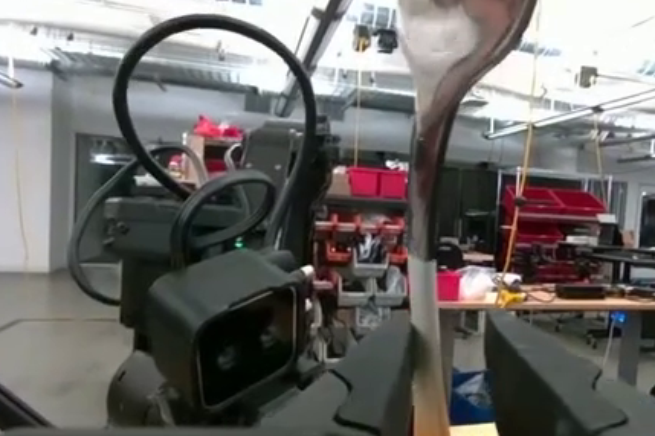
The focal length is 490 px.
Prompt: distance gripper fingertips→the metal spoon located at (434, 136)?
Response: Roughly 0.04 meters.

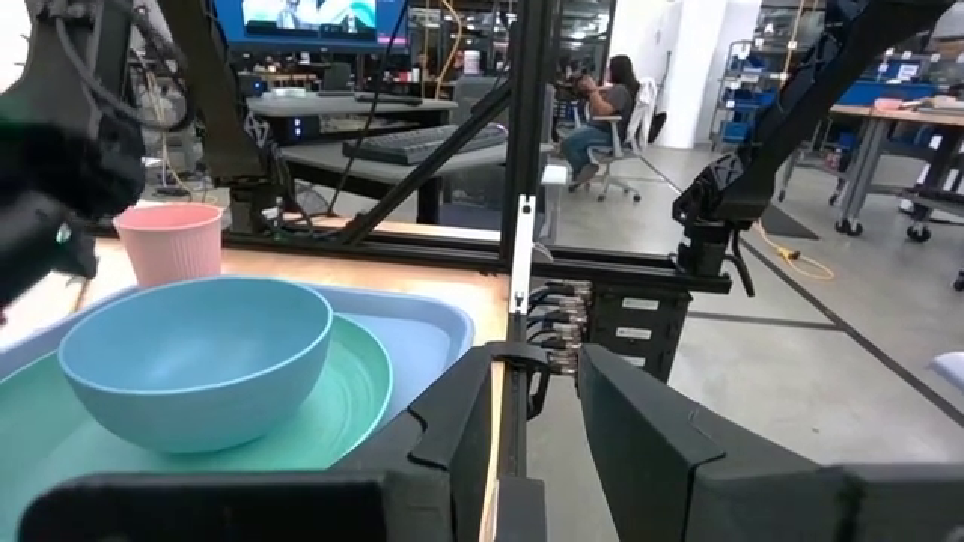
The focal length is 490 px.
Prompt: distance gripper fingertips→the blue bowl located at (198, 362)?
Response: Roughly 0.33 meters.

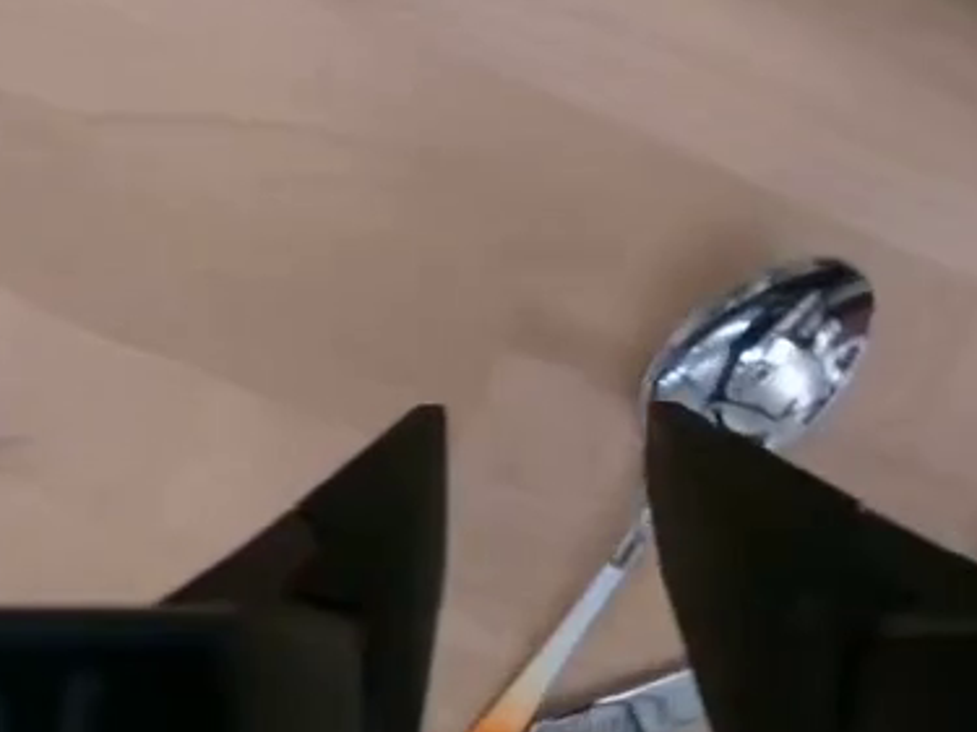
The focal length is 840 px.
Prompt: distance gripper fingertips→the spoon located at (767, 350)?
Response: Roughly 0.10 meters.

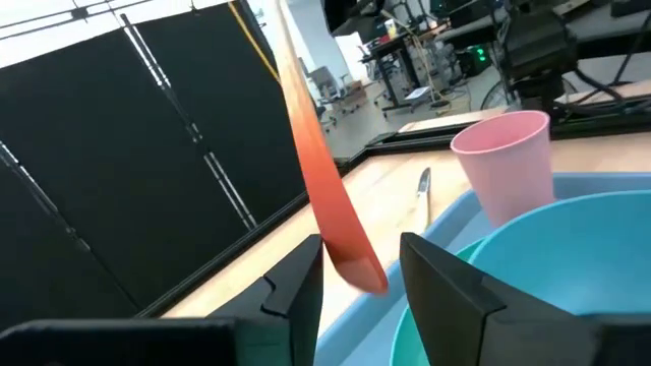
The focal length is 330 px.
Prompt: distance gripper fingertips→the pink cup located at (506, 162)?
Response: Roughly 0.21 meters.

